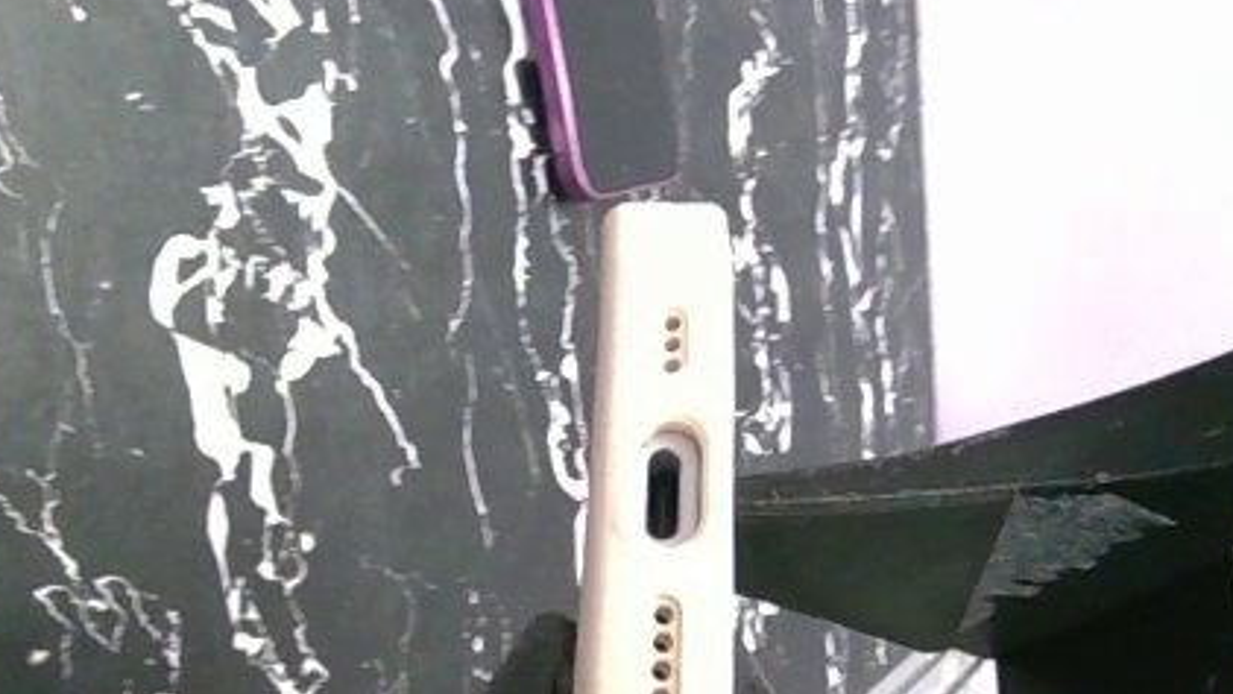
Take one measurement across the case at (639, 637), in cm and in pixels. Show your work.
True span ≈ 1.2 cm
Opposite edges: (577, 635), (732, 640)
Span in pixels = √((732 - 577)² + (640 - 635)²) = 155 px
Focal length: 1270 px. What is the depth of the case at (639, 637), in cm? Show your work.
Depth = focal length × true span / span in pixels = 1270 × 1.2 / 155 = 9.8 cm
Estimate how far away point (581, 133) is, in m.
0.388
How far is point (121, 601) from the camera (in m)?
0.250
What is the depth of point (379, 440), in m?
0.316
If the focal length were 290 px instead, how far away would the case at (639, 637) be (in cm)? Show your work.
Depth = focal length × true span / span in pixels = 290 × 1.2 / 155 = 2.2 cm
